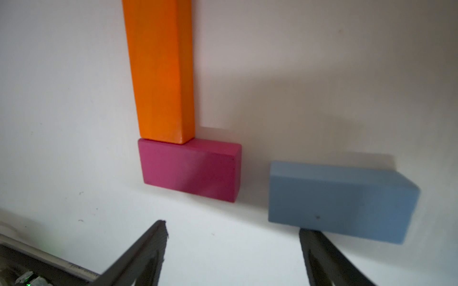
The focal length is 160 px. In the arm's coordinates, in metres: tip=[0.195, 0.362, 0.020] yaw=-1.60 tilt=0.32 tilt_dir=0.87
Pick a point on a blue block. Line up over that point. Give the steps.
Blue block: at (340, 201)
Going straight down, the gripper lands at: (236, 215)
Error right in the image: about 0.053 m
Error up in the image: about 0.029 m
Image right, in the arm's axes = (cos(yaw), sin(yaw)) = (cos(-1.60), sin(-1.60)) = (-0.029, -1.000)
Image up, in the arm's axes = (-sin(yaw), cos(yaw)) = (1.000, -0.029)
Move = error right * image right + error up * image up = 0.053 * (-0.029, -1.000) + 0.029 * (1.000, -0.029) = (0.027, -0.054) m
Goal = tip + move = (0.195, 0.362) + (0.027, -0.054) = (0.222, 0.308) m
Distance to move = sqrt(0.027^2 + (-0.054)^2) = 0.060 m
Lined up before moving (within 0.02 m)? 0.060 >= 0.02, so no
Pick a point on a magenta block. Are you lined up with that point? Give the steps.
Magenta block: at (191, 169)
Going straight down, the gripper lands at: (236, 215)
Error right in the image: about -0.024 m
Error up in the image: about 0.034 m
Image right, in the arm's axes = (cos(yaw), sin(yaw)) = (cos(-1.60), sin(-1.60)) = (-0.029, -1.000)
Image up, in the arm's axes = (-sin(yaw), cos(yaw)) = (1.000, -0.029)
Move = error right * image right + error up * image up = -0.024 * (-0.029, -1.000) + 0.034 * (1.000, -0.029) = (0.035, 0.023) m
Goal = tip + move = (0.195, 0.362) + (0.035, 0.023) = (0.230, 0.385) m
Distance to move = sqrt(0.035^2 + 0.023^2) = 0.042 m
Lined up (within 0.02 m)? 0.042 >= 0.02, so no
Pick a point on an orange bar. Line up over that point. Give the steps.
Orange bar: at (158, 71)
Going straight down, the gripper lands at: (236, 215)
Error right in the image: about -0.038 m
Error up in the image: about 0.084 m
Image right, in the arm's axes = (cos(yaw), sin(yaw)) = (cos(-1.60), sin(-1.60)) = (-0.029, -1.000)
Image up, in the arm's axes = (-sin(yaw), cos(yaw)) = (1.000, -0.029)
Move = error right * image right + error up * image up = -0.038 * (-0.029, -1.000) + 0.084 * (1.000, -0.029) = (0.085, 0.036) m
Goal = tip + move = (0.195, 0.362) + (0.085, 0.036) = (0.280, 0.398) m
Distance to move = sqrt(0.085^2 + 0.036^2) = 0.092 m
Lined up before moving (within 0.02 m)? 0.092 >= 0.02, so no
